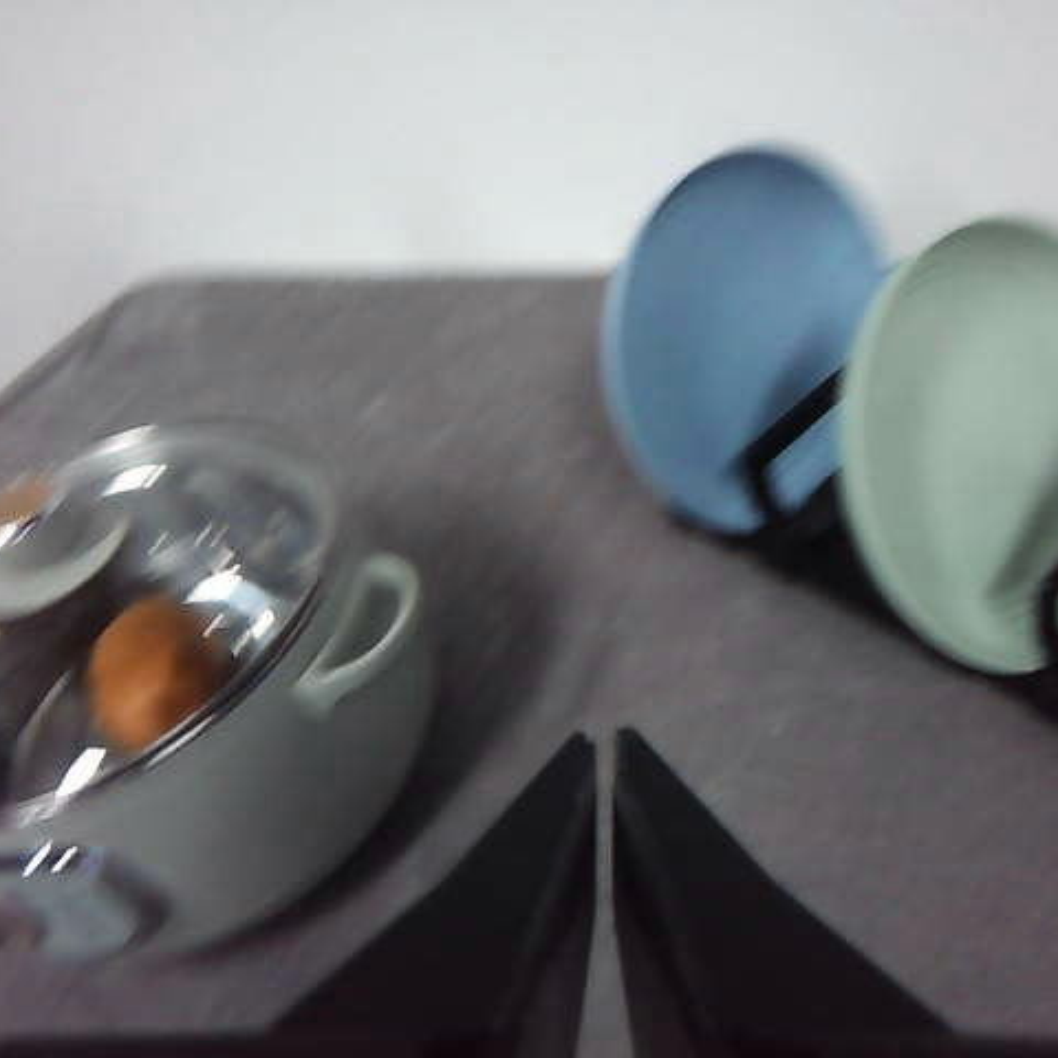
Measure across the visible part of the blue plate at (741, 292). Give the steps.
Actual size ~ 18.7 cm
Edge pixels: (646, 480), (808, 164)
Apparent size = sqrt((808 - 646)**2 + (480 - 164)**2) = 355 px
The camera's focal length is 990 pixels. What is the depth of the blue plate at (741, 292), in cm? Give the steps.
Distance from the camera = focal length * actual size / apparent size = 990 * 18.7 / 355 = 52.1 cm
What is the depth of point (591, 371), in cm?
74.1
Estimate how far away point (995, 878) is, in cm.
40.6
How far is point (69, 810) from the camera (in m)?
0.369
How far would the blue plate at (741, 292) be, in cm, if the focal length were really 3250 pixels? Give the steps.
Distance from the camera = focal length * actual size / apparent size = 3250 * 18.7 / 355 = 171.2 cm
